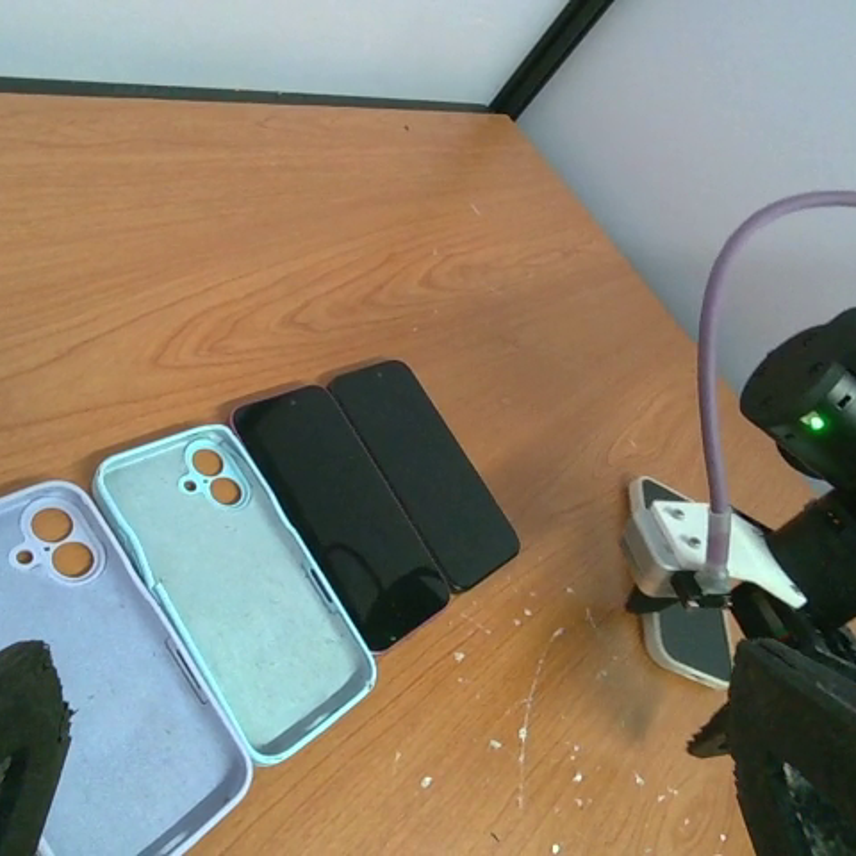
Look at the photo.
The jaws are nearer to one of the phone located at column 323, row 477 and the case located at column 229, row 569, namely the case.
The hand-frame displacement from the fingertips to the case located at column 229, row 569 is 7.5 cm left, 12.2 cm down and 19.3 cm forward.
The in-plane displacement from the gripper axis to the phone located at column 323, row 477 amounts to 3.6 cm left and 10.8 cm down.
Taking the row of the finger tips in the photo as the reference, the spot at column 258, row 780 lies below it.
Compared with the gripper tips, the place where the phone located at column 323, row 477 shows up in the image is higher.
